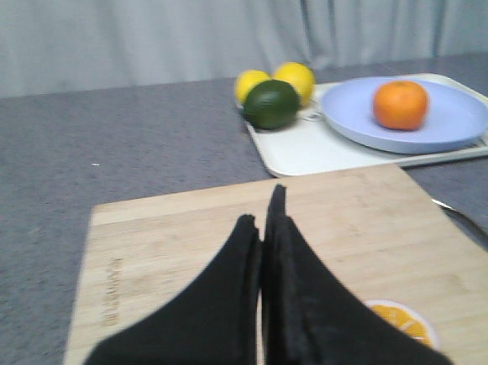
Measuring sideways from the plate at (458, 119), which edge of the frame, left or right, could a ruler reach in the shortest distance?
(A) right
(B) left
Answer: A
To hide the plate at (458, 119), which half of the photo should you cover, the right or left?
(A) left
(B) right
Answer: B
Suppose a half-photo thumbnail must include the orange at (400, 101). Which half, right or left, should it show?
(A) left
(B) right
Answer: B
